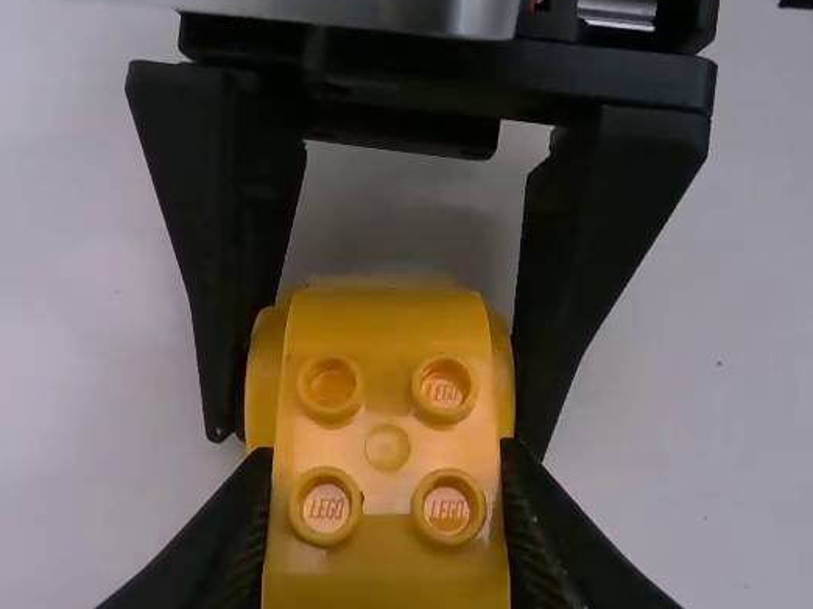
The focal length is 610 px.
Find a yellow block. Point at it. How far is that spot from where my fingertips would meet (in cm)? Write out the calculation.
Where the fingertips would meet: pixel (387, 478), depth ≈ 9.5 cm
Yellow block: pixel (379, 385), depth ≈ 9.1 cm
Ahead = object depth - fingertip depth = 9.1 - 9.5 = -0.4 cm
Right of the fingertips ≈ -0.1 cm
Down from the fingertips ≈ -1.5 cm
Distance = sqrt(ahead^2 + right^2 + down^2) = sqrt((-0.4)^2 + (-0.1)^2 + (-1.5)^2) = 1.6 cm
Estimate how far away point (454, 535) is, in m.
0.079
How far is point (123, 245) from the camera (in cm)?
17.5
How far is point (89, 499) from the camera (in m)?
0.137
